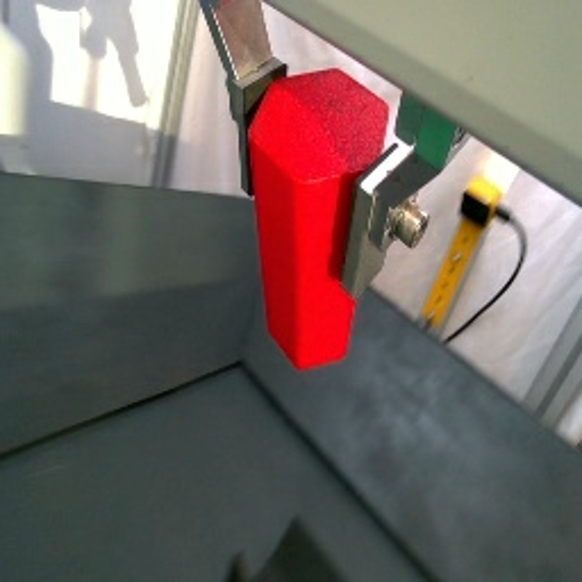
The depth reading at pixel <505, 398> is 46.6 cm.
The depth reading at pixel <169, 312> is 47.7 cm.
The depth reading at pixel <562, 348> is 47.9 cm.
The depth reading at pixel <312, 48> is 73.4 cm.
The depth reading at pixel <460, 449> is 45.1 cm.
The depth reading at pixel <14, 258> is 35.4 cm.
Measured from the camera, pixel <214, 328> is 53.3 cm away.
